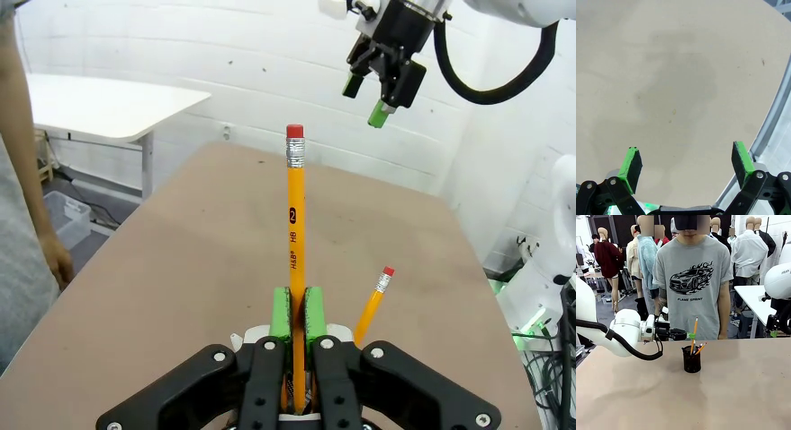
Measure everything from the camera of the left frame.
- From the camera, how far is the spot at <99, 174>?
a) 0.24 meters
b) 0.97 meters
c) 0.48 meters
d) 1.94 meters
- d
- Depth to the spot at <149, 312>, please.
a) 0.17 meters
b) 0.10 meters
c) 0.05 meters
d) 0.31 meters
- d
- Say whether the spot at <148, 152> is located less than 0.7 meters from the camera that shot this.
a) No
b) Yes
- a
